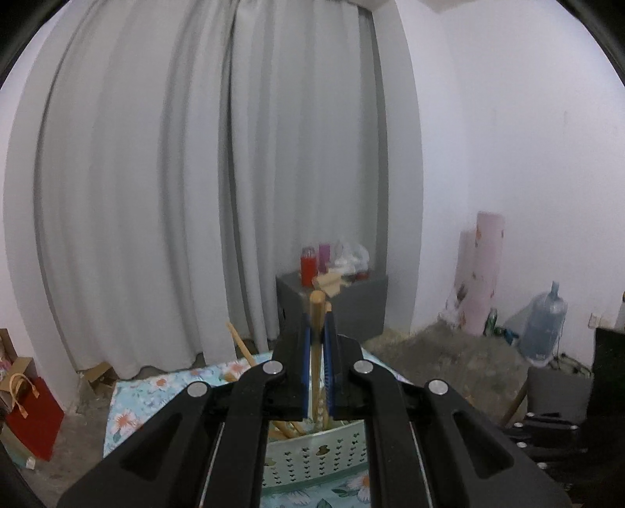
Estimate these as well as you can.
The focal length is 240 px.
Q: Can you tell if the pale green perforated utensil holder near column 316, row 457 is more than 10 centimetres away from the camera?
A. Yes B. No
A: A.
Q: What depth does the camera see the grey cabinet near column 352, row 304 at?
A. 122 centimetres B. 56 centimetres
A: A.
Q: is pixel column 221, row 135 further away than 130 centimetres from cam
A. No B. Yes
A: A.
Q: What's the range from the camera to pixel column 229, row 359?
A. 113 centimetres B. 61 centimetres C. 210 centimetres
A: A.
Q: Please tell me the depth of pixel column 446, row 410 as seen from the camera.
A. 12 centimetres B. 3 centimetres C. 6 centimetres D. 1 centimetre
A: C.
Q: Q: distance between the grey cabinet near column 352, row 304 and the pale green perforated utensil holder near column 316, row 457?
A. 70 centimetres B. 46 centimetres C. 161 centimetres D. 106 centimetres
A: D.
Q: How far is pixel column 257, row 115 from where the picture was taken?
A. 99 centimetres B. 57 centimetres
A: A.
